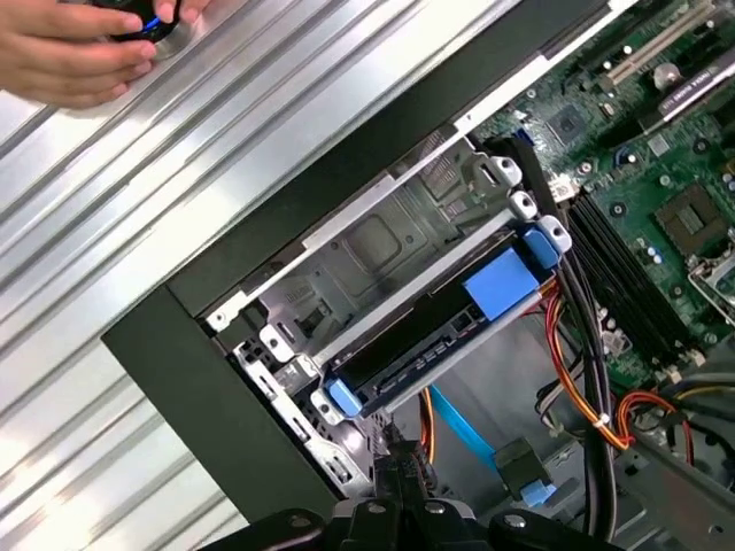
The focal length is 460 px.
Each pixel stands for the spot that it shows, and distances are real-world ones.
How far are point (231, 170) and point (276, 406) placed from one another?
225 mm

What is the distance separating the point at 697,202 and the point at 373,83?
0.830 ft

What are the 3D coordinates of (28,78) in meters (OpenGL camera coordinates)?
(-0.240, 0.143, -0.317)

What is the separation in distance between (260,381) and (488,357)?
0.717 ft

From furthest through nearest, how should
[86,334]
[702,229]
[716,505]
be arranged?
1. [86,334]
2. [702,229]
3. [716,505]

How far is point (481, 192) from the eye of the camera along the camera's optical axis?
0.742 feet

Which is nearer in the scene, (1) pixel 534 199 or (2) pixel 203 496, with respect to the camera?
(1) pixel 534 199

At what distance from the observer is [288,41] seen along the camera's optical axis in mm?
344

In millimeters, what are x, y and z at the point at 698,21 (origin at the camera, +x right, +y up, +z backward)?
(230, 180, -312)

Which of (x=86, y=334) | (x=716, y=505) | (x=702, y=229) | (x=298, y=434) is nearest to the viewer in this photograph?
(x=298, y=434)

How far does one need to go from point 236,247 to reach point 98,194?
244mm

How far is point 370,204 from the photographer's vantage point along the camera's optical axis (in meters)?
0.181

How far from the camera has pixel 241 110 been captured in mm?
348

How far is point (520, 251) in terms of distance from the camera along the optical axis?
0.192 metres

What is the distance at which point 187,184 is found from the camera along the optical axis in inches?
13.84

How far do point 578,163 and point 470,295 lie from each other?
0.639ft

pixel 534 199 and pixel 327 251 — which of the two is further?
pixel 327 251

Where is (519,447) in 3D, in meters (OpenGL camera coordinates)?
(0.051, -0.055, -0.150)

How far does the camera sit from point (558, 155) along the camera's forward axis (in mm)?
326

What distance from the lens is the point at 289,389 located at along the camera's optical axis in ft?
0.635

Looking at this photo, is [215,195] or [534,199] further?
[215,195]

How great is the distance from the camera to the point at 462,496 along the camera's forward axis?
0.359 m

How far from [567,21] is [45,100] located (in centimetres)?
35.7
